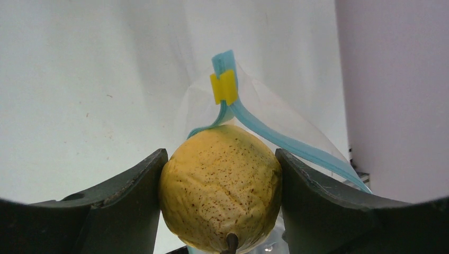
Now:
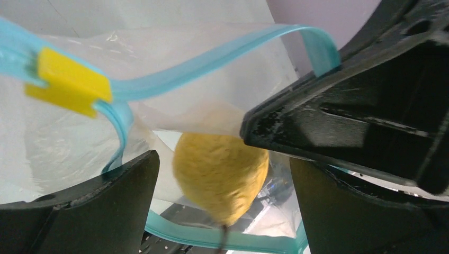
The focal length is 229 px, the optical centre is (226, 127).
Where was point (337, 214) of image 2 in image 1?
on the gripper
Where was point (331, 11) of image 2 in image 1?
[403, 112]
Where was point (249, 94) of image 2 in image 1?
hidden
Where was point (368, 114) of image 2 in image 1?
out of view
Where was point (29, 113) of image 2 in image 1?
[132, 125]
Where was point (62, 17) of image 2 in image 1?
[182, 59]
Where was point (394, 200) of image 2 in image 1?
on the gripper
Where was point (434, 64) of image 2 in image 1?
out of view
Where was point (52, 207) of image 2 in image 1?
on the gripper
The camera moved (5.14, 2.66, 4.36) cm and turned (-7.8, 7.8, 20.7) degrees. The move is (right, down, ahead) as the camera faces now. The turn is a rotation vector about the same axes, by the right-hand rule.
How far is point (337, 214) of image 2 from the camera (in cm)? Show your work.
In image 1: it moves with the camera, so can't triangulate
Depth by eye ~ 8.7 cm
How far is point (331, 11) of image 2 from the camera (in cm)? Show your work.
In image 1: (403, 112)
Lens distortion: small
Without the rotation = (403, 112) rotated by (7.8, -7.8, -20.7) degrees = (343, 30)
Parallax in y = 30 - 11 = 19 px
Pixels from centre = 30 - 127 = -97 px
Depth = (focal length * move down - pixels from centre * move ahead) / parallax = (229 * 2.66 - (-97) * 4.36) / 19 = (609.14 - (-422.92)) / 19 = 1032.06 / 19 = 54.3 cm
